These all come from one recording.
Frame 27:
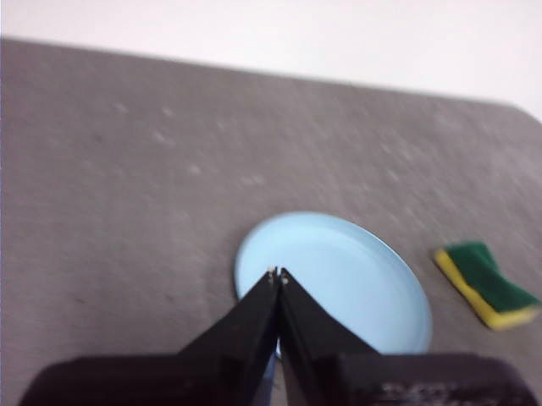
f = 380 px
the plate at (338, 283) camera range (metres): 0.41
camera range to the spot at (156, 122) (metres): 0.55
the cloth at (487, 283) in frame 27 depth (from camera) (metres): 0.44
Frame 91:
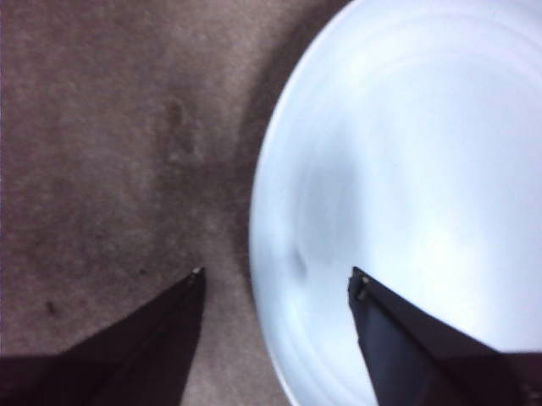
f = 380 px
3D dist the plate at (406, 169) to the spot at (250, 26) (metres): 0.08
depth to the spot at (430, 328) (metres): 0.09
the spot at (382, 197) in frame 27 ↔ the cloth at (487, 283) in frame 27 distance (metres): 0.18
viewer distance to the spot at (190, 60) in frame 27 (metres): 0.73
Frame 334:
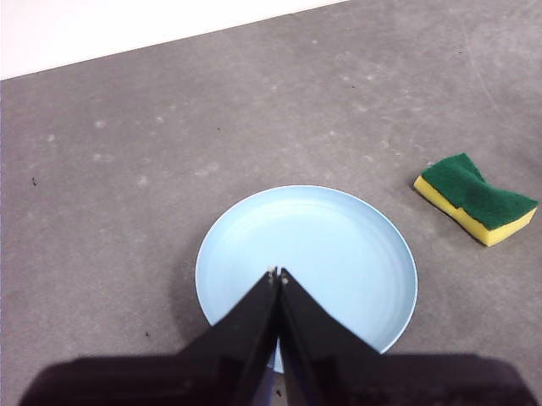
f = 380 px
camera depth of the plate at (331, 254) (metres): 0.39
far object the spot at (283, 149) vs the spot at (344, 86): spot at (344, 86)
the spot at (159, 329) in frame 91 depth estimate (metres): 0.09
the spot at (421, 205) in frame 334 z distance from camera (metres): 0.44
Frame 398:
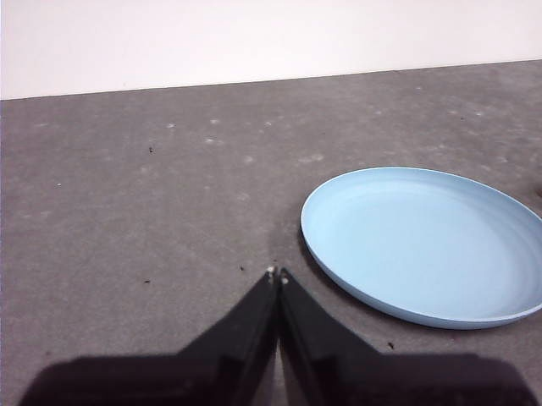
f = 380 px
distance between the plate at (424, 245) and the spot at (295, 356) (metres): 0.26
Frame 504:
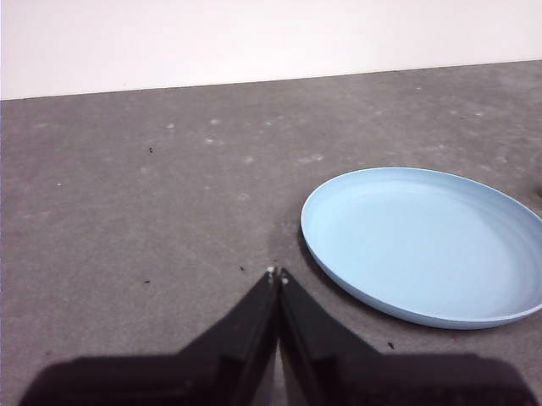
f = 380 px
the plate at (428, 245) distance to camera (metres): 0.33
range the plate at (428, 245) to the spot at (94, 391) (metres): 0.31
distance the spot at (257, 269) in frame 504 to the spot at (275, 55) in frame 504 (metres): 0.56
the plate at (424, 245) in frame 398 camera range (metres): 0.33
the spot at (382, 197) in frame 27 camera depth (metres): 0.57
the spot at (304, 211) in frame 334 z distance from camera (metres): 0.42
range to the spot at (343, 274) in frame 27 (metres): 0.42
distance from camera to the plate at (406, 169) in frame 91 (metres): 0.16
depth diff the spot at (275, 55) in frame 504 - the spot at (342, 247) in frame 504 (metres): 0.42
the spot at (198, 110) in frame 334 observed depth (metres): 0.57
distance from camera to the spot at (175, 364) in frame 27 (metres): 0.06
